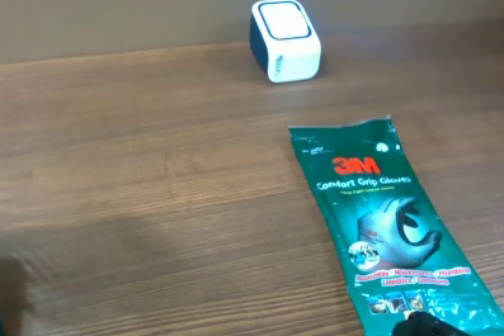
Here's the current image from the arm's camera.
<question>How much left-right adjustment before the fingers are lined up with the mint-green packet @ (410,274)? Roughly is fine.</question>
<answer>right by 19 cm</answer>
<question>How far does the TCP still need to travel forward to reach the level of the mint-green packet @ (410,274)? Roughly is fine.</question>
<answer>24 cm</answer>
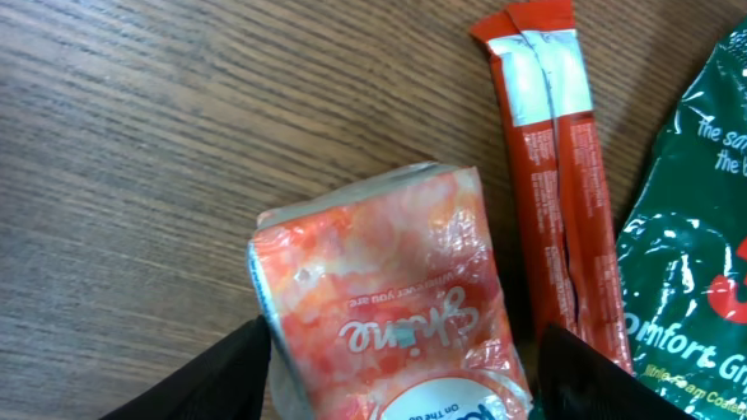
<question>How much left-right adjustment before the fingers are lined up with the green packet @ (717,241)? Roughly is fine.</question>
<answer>right by 10 cm</answer>
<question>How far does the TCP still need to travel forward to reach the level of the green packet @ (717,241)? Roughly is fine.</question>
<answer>4 cm</answer>
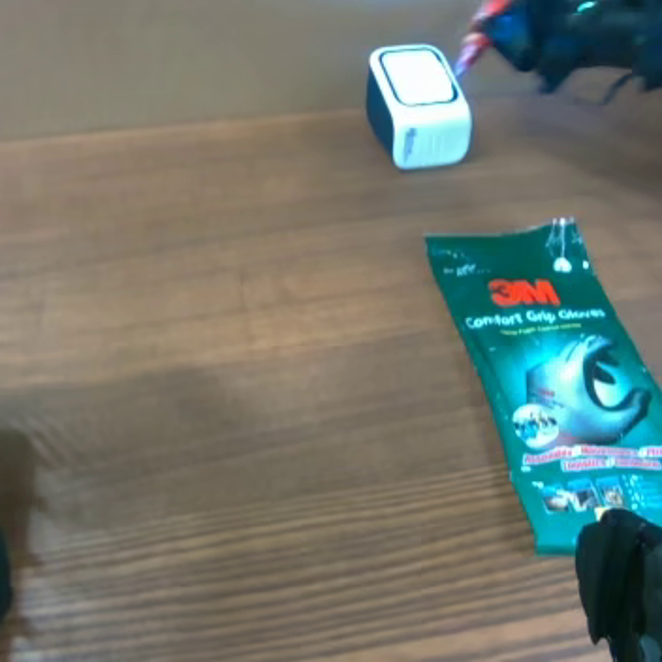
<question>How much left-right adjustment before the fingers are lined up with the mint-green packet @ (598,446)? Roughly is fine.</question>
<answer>right by 19 cm</answer>
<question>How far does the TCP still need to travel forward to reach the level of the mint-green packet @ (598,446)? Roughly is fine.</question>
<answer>25 cm</answer>
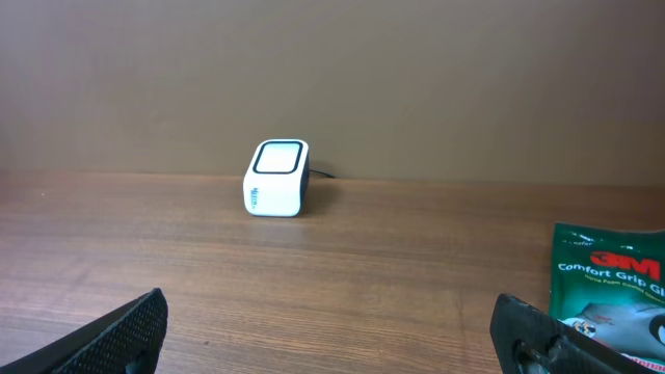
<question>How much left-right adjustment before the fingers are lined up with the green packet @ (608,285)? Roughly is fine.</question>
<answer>right by 28 cm</answer>
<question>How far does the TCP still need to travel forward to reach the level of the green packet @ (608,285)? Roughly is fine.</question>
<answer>19 cm</answer>
